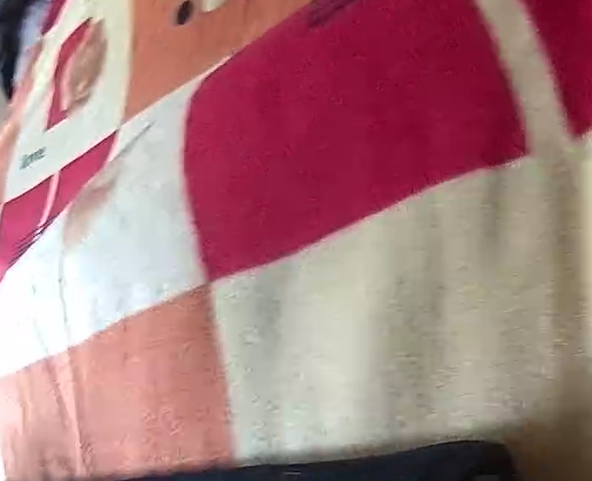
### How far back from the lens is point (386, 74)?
The camera is 15.6 cm from point (386, 74).

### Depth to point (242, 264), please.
Roughly 18.6 cm.

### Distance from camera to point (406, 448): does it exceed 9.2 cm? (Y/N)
Y

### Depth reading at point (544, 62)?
12.3 cm, roughly.

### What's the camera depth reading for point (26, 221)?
About 60.9 cm from the camera.

